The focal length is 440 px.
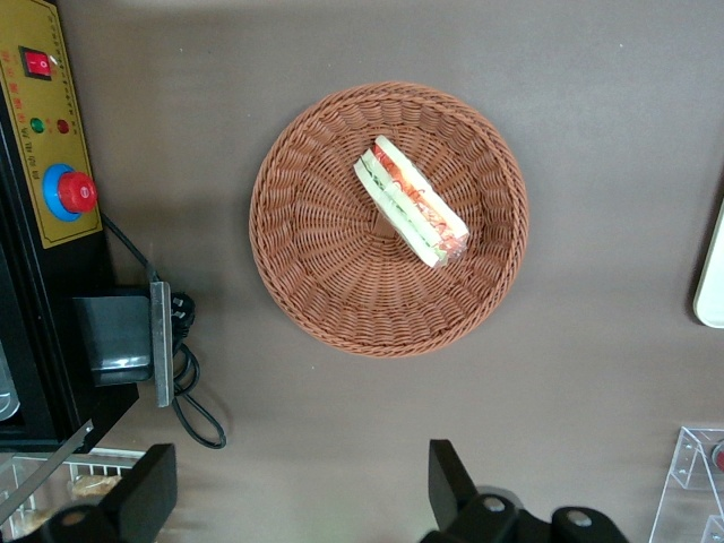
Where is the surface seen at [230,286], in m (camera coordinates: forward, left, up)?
(0.548, 0.169, -0.012)

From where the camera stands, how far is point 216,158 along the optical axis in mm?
504

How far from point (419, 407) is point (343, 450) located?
126mm

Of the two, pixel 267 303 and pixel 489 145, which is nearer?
pixel 489 145

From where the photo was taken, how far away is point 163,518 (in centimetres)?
13.4

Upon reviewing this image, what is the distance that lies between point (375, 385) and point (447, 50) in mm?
409

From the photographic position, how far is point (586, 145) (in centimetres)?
48.7

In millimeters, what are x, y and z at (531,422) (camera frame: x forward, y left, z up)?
(592, -225, -197)

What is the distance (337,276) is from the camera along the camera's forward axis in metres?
0.523

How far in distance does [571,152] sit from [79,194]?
21.02 inches

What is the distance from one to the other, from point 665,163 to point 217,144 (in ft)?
1.664

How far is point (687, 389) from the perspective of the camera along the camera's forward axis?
571mm

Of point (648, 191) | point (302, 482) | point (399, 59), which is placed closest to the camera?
point (399, 59)

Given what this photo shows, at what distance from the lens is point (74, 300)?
46.6 centimetres

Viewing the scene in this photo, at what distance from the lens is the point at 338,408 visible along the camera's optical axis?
1.950 ft

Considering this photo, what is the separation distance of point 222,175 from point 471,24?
31.8 centimetres

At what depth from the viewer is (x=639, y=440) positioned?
1.954 feet

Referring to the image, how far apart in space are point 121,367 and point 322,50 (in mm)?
420

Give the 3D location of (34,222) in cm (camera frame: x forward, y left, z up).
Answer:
(40.9, 31.0, 5.2)

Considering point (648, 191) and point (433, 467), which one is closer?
point (433, 467)

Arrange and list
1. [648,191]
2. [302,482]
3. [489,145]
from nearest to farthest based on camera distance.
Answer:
[489,145] → [648,191] → [302,482]

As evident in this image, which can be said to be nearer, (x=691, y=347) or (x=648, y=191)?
(x=648, y=191)

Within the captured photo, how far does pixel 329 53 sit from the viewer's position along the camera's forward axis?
46.9 cm
